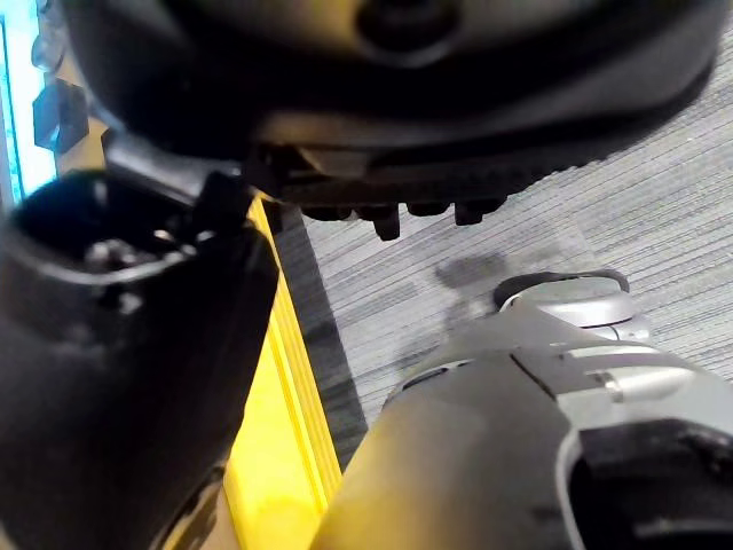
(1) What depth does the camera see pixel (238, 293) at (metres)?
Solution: Roughly 0.061 m from the viewpoint.
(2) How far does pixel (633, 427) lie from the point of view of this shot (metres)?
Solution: I'd say 0.066 m.
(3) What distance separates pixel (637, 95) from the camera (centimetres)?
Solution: Its depth is about 4.8 cm.
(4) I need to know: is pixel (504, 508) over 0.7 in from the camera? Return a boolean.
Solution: True
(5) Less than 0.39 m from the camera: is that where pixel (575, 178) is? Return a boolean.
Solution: False
